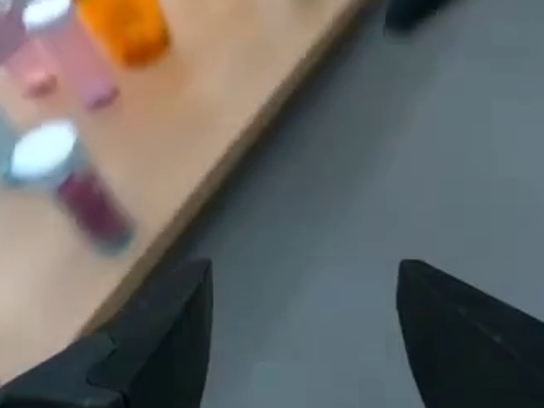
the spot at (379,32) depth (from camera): 36 cm
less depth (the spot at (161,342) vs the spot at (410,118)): the spot at (161,342)
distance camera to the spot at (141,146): 28 cm
